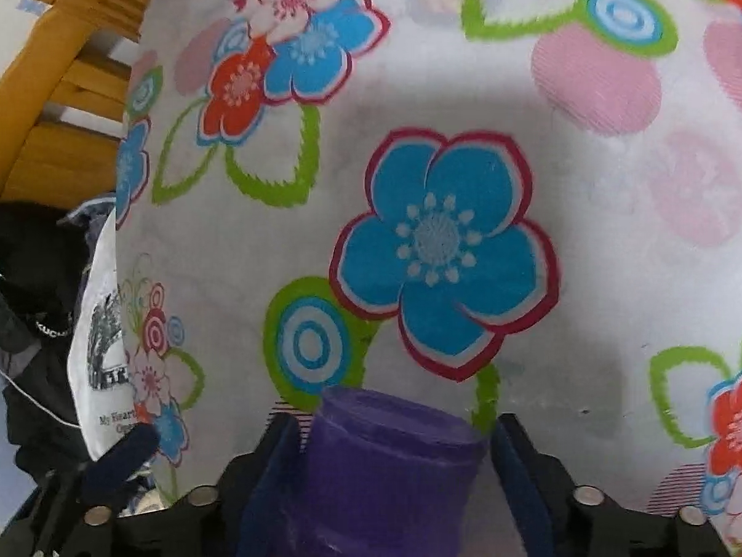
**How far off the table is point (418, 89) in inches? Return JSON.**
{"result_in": 0.0}

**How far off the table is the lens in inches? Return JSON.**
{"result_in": 5.3}

